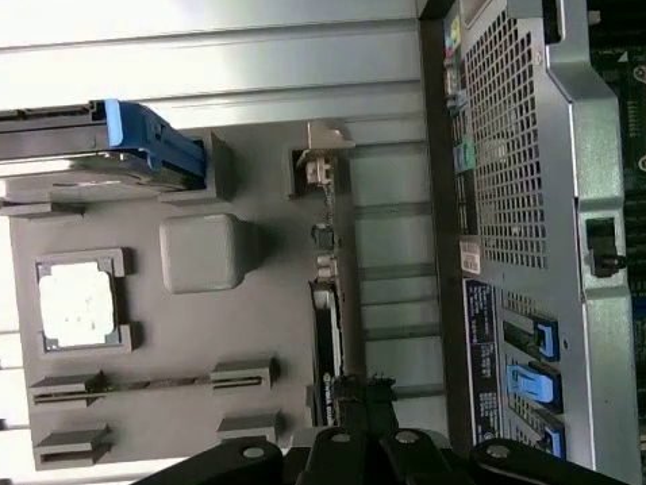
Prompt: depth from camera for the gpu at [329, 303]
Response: Roughly 26.8 centimeters.

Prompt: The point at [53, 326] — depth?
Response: Its depth is about 32.5 centimeters.

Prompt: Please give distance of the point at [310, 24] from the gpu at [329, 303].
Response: Somewhere around 18.6 centimeters.

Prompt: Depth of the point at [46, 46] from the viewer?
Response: I'd say 34.7 centimeters.

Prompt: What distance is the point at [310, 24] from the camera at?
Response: Maybe 34.2 centimeters.

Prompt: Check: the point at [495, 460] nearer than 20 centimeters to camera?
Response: Yes.

